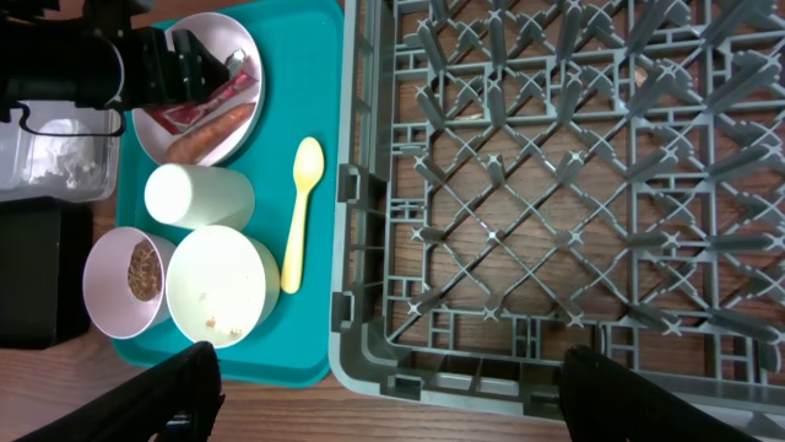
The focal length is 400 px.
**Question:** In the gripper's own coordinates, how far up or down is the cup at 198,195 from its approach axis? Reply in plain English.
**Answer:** Move the gripper 61 mm down.

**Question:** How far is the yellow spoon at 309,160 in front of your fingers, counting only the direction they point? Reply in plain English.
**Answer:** That'd be 324 mm.

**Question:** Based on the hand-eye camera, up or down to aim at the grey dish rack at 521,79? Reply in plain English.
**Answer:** That's a move up.

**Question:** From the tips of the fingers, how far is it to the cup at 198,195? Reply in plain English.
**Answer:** Around 327 mm to the cup at 198,195.

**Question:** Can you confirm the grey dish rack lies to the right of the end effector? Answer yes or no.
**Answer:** Yes.

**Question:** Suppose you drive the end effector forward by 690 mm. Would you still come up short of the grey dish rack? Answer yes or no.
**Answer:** No.

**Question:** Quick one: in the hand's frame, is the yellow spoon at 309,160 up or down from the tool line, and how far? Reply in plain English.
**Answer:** The gripper should go 43 mm down.

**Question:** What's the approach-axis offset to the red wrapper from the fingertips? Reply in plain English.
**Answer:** Estimated 369 mm.

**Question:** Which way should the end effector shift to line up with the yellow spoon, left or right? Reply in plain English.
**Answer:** Left, that's it.

